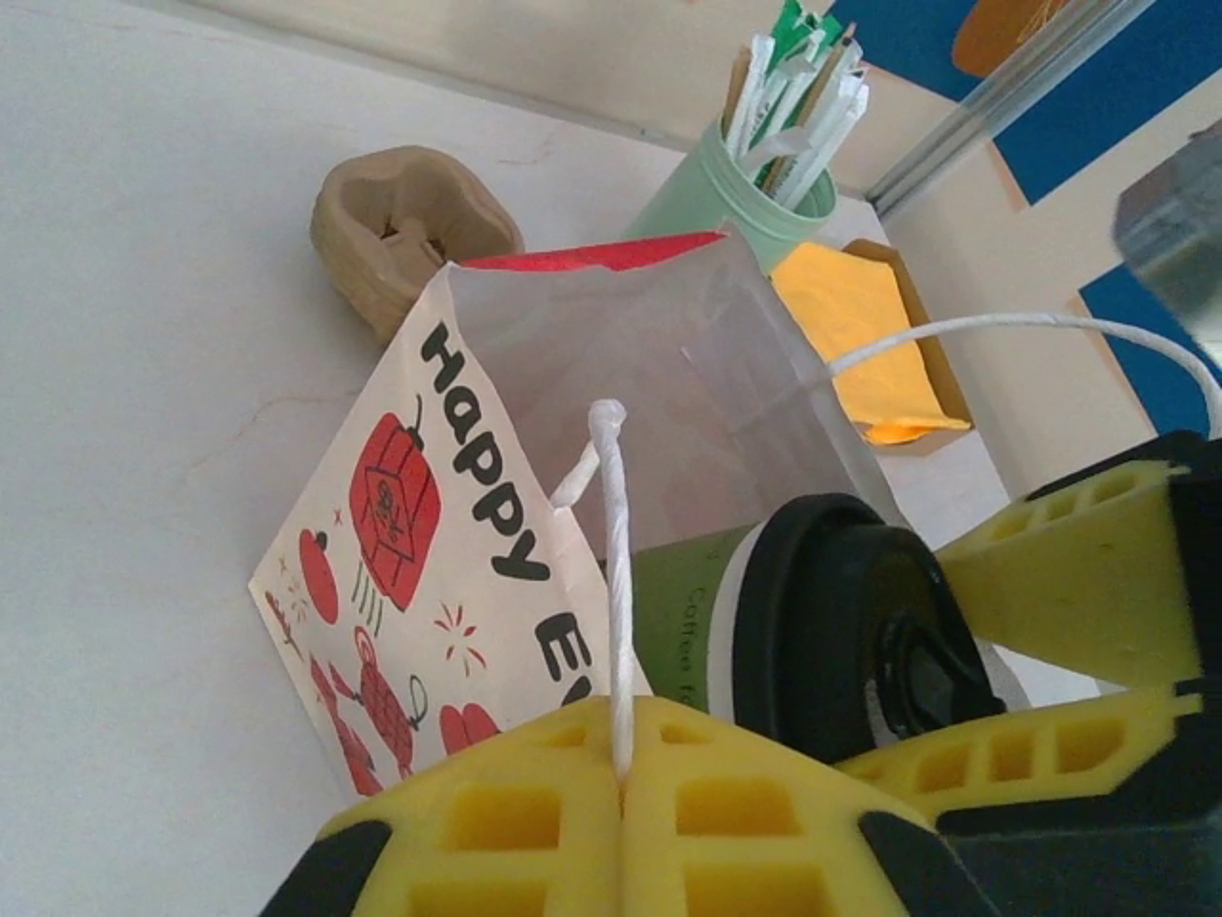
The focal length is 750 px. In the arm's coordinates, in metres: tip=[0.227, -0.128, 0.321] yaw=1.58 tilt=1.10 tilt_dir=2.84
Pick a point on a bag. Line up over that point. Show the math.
Bag: at (430, 600)
Spot straight below the gripper: (255, 868)
Error right in the image ≈ 0.002 m
Error up in the image ≈ 0.053 m
Image right, in the arm's axes = (cos(yaw), sin(yaw)) = (cos(1.58), sin(1.58)) = (-0.009, 1.000)
Image up, in the arm's axes = (-sin(yaw), cos(yaw)) = (-1.000, -0.009)
Move = error right * image right + error up * image up = 0.002 * (-0.009, 1.000) + 0.053 * (-1.000, -0.009) = (-0.053, 0.002) m
Goal = tip + move = (0.227, -0.128) + (-0.053, 0.002) = (0.174, -0.126) m
Length of the move = sqrt((-0.053)^2 + 0.002^2) = 0.053 m
Lined up to begin with (within 0.02 m)? 0.053 >= 0.02, so no
